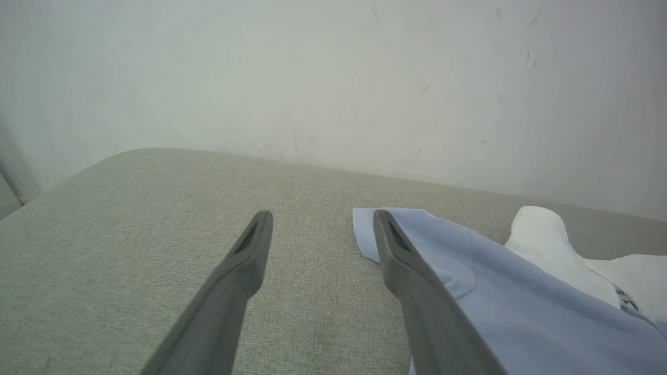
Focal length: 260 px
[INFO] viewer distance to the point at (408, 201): 34.4 centimeters
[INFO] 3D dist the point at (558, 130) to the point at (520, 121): 8.6 centimeters
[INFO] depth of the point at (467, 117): 51.2 centimeters
